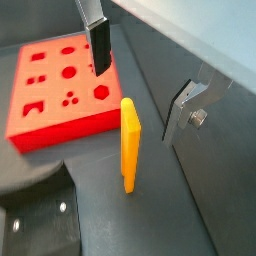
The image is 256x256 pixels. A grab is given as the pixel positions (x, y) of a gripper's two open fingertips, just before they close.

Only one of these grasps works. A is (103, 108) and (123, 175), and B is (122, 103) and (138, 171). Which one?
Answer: B

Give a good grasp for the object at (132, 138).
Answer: [[115, 137], [143, 130]]

